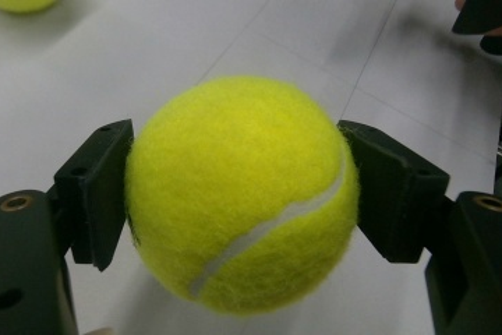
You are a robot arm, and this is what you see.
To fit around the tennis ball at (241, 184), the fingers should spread 0.053 m.
